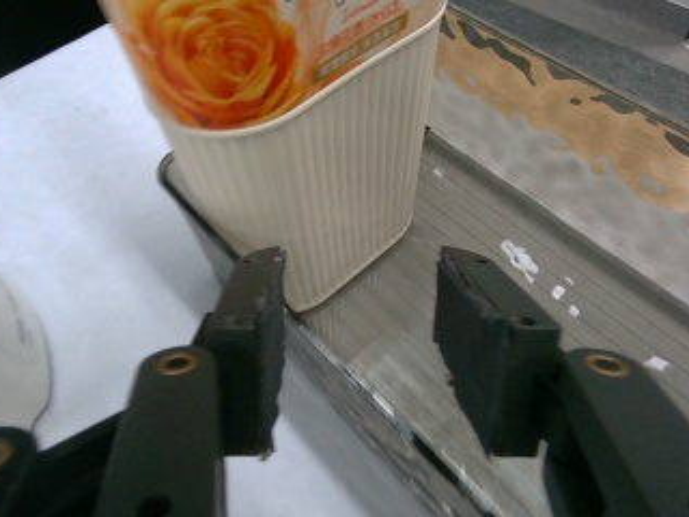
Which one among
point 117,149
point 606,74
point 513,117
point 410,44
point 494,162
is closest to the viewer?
point 410,44

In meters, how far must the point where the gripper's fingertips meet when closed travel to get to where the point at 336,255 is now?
0.082

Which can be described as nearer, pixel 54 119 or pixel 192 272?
pixel 192 272

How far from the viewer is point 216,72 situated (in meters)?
0.104

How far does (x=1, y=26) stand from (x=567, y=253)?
17.17 inches

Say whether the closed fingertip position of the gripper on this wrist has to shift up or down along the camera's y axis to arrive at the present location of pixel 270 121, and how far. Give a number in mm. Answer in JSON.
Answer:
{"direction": "up", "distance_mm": 42}

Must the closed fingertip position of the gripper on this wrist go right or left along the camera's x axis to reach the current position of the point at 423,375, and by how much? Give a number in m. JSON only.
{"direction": "right", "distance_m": 0.031}

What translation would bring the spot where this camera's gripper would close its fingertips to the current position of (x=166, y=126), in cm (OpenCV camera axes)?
(-5.1, -4.2, 1.2)

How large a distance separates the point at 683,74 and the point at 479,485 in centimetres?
144.8

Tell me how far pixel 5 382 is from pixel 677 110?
4.725 feet

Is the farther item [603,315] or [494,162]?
[494,162]

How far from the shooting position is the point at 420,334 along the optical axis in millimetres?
213

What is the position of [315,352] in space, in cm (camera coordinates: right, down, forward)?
(-0.9, 2.8, 13.8)

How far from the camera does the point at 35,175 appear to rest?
27.1 cm

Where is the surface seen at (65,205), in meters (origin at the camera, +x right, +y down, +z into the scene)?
(-0.160, -0.030, 0.259)

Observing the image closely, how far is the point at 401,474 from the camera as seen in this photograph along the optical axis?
171 mm

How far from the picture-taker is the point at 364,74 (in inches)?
5.31

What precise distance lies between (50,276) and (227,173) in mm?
161

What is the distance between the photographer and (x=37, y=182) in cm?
26.9

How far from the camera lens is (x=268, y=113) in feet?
0.386

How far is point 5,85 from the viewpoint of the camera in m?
0.315

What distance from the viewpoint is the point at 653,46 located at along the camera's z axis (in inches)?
51.04

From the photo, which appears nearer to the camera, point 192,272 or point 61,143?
point 192,272

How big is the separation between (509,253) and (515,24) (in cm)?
140.0

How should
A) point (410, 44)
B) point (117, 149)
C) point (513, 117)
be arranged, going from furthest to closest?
point (117, 149) → point (513, 117) → point (410, 44)

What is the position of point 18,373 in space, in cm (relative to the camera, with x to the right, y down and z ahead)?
(-13.2, 4.7, 18.2)

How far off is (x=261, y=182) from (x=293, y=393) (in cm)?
10.4
